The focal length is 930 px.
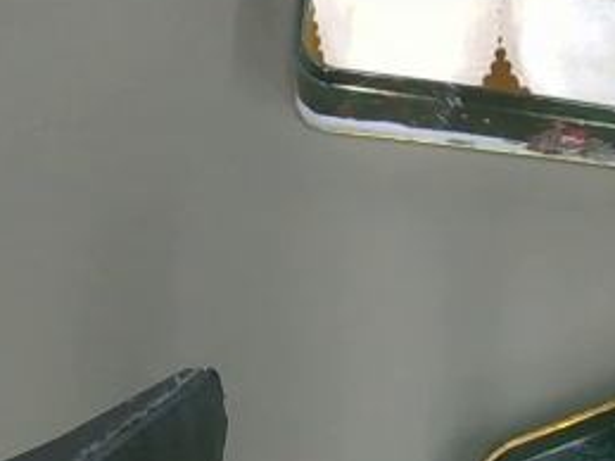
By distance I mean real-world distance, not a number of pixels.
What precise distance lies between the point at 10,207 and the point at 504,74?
0.201m

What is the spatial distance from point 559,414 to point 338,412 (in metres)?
0.090

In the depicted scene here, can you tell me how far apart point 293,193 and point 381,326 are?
0.066 metres

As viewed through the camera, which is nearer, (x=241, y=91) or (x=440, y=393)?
(x=440, y=393)

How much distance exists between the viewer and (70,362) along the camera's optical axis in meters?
0.367

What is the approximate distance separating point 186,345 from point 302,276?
0.171 ft

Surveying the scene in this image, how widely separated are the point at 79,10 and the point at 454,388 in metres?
0.219

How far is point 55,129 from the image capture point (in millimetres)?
393

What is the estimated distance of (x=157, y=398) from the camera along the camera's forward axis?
13.2 cm

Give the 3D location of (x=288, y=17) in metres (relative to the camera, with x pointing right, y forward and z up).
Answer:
(-0.007, 0.414, 0.092)

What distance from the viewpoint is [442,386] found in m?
0.370

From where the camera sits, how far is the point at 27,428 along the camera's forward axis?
359mm

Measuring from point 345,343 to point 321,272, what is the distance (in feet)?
0.101

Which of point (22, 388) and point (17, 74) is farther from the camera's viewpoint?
point (17, 74)

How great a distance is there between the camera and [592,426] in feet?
1.175

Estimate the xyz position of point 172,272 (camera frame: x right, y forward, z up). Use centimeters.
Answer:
(-5.1, 37.9, -1.7)

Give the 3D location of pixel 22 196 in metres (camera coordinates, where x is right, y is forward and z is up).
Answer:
(-0.108, 0.385, 0.013)

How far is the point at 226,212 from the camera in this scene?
387mm

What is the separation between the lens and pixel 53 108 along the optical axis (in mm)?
396

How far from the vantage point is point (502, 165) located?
0.399m

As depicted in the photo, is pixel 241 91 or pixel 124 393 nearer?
pixel 124 393
